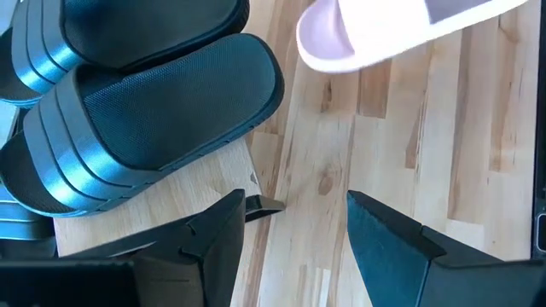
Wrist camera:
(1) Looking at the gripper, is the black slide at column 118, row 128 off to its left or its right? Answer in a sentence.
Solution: In the photo, the black slide at column 118, row 128 is found to the left of the gripper.
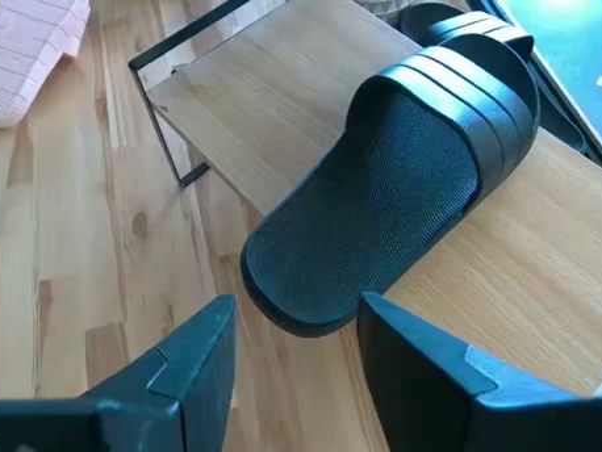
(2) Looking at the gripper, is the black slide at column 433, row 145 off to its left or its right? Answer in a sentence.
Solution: In the photo, the black slide at column 433, row 145 is found to the right of the gripper.
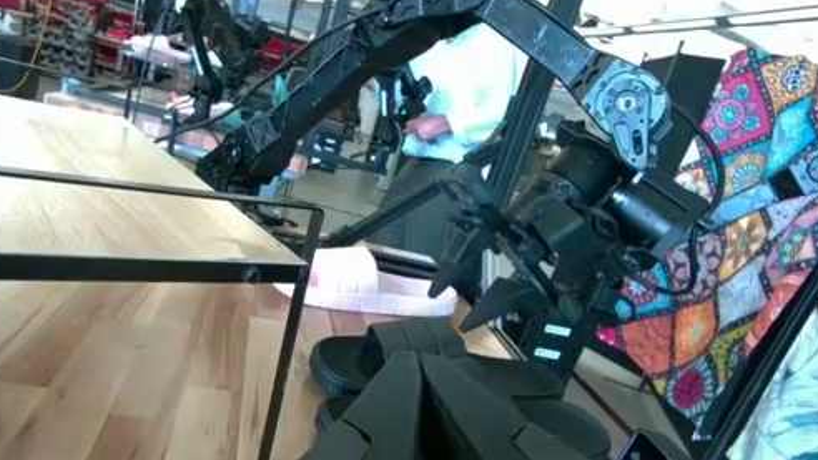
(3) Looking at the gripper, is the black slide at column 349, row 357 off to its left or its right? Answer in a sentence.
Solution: In the photo, the black slide at column 349, row 357 is found to the left of the gripper.
